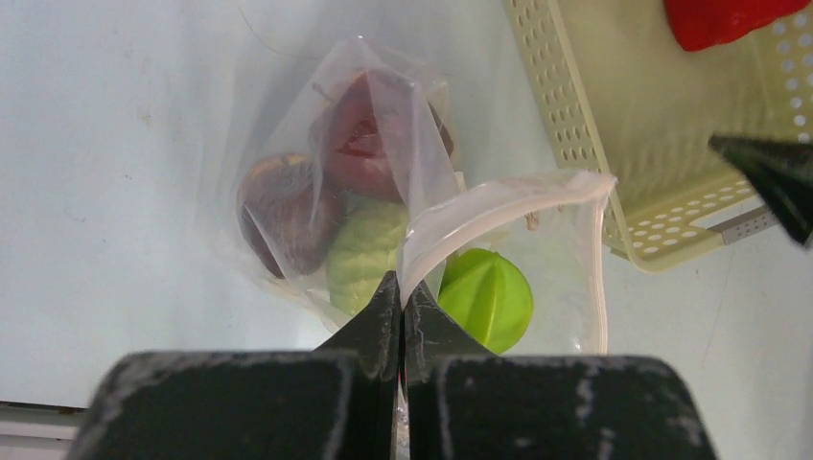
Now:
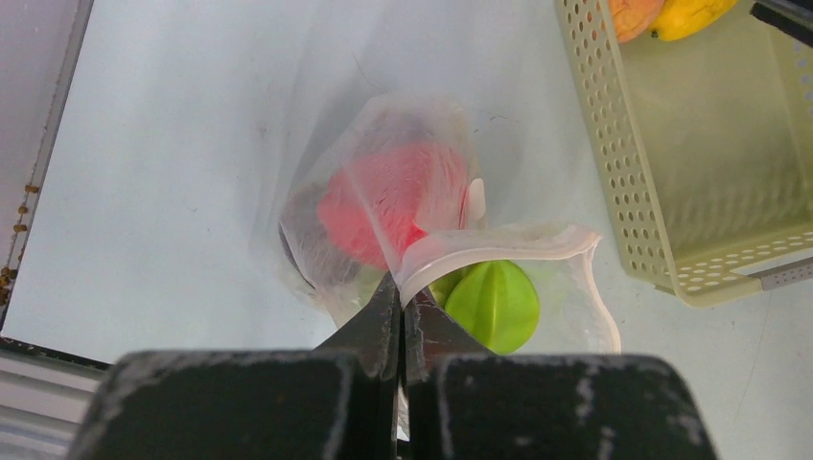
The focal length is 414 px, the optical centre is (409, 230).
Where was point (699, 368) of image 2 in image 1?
[663, 322]
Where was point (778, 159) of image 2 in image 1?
[740, 87]
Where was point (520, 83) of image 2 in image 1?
[444, 28]
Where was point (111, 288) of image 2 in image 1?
[2, 322]
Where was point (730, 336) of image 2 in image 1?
[694, 286]
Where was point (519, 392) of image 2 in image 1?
on the gripper
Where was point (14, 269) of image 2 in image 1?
out of view
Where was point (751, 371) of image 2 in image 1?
[716, 318]
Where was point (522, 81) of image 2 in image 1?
[448, 25]
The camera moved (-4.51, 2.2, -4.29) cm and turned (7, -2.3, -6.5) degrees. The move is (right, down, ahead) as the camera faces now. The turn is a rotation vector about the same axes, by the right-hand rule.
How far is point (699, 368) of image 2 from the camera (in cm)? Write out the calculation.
Match in image 1: (663, 322)
Lens distortion: small
Without the rotation = (663, 322) rotated by (-7, 2.3, 6.5) degrees = (682, 412)
Parallax in y = 412 - 368 = 44 px
Pixels from centre = 412 - 230 = 182 px
Depth = (focal length * move down - pixels from centre * move ahead) / parallax = (414 * 2.2 - 182 * (-4.29)) / 44 = (910.8 - (-780.78)) / 44 = 1691.58 / 44 = 38.4 cm
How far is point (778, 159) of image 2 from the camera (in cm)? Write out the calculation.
Match in image 1: (740, 87)
Lens distortion: small
Without the rotation = (740, 87) rotated by (-7, 2.3, 6.5) degrees = (769, 177)
Parallax in y = 177 - 159 = 18 px
Pixels from centre = 177 - 230 = -53 px
Depth = (focal length * move down - pixels from centre * move ahead) / parallax = (414 * 2.2 - (-53) * (-4.29)) / 18 = (910.8 - 227.37) / 18 = 683.43 / 18 = 38.0 cm
